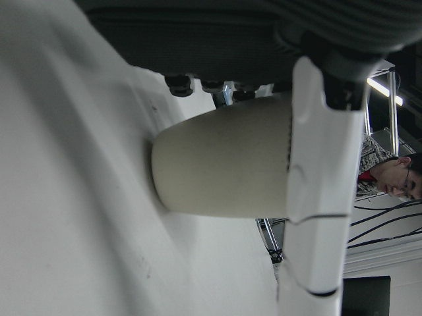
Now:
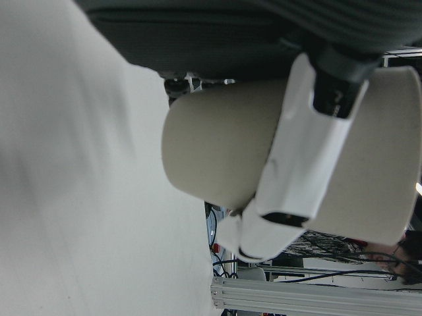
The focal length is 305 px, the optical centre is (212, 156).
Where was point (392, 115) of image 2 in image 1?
out of view
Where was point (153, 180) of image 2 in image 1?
[235, 225]
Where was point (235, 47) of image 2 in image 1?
on the gripper
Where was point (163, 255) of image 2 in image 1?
[256, 281]
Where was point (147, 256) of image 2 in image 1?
[253, 293]
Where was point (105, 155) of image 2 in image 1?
[219, 240]
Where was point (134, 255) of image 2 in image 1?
[250, 301]
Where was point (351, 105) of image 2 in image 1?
on the gripper
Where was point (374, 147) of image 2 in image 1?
out of view
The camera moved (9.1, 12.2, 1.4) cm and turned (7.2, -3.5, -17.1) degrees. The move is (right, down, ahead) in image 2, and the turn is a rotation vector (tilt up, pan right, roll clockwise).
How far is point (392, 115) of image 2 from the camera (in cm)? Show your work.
In image 1: out of view, so can't triangulate
Estimated depth ≈ 8.6 cm
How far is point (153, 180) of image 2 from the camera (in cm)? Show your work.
In image 1: (235, 225)
Lens distortion: small
With the camera's turn undone = (235, 225) rotated by (-7.2, 3.5, 17.1) degrees = (227, 273)
Shift in y = 273 - 180 = 93 px
Pixels from centre = 273 - 156 = 117 px
Depth = (focal length × move down - pixels from centre × move ahead) / shift = (305 × 12.2 - 117 × 1.4) / 93 = (3721 - 163.8) / 93 = 3557.2 / 93 = 38.2 cm
